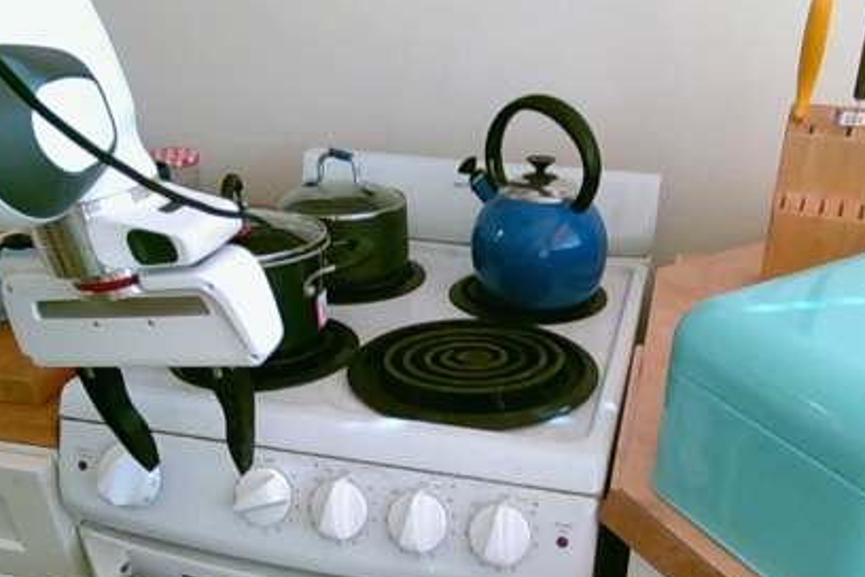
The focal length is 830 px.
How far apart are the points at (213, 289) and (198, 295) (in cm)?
2.3
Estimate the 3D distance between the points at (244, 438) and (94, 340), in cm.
12.2
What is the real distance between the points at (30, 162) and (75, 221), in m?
0.100
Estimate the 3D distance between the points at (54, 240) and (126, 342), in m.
0.087
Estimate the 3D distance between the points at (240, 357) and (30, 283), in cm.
15.5
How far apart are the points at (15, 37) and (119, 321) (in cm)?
19.5
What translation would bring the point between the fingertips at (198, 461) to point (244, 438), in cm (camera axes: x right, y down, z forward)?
4.4, -1.9, -2.9
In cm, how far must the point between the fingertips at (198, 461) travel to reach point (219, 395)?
8.3
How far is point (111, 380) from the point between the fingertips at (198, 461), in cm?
8.7
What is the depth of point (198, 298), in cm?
54.1
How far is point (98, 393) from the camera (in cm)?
61.7
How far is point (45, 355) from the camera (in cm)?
60.0
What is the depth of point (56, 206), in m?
0.433
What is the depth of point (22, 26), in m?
0.432
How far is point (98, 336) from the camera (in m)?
0.577
